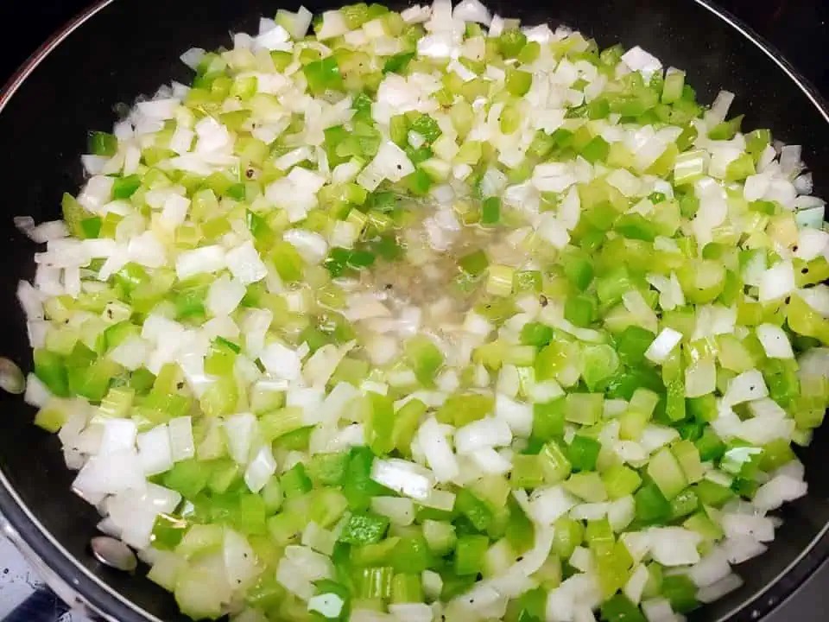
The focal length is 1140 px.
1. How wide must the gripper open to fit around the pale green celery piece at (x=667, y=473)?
0.9 cm
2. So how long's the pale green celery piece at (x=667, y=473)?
1.3 cm
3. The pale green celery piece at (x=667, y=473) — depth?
30.7 cm
